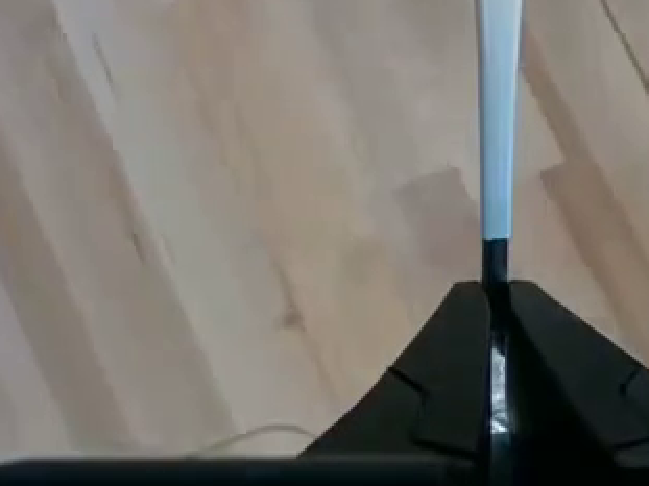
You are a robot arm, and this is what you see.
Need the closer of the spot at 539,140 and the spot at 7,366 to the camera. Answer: The spot at 539,140.
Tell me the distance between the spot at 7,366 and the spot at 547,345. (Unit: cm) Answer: 30.3 cm.
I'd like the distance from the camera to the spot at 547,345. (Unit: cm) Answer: 8.1 cm.
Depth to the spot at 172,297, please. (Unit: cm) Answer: 31.6 cm.
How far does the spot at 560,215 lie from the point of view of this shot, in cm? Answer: 27.8 cm.
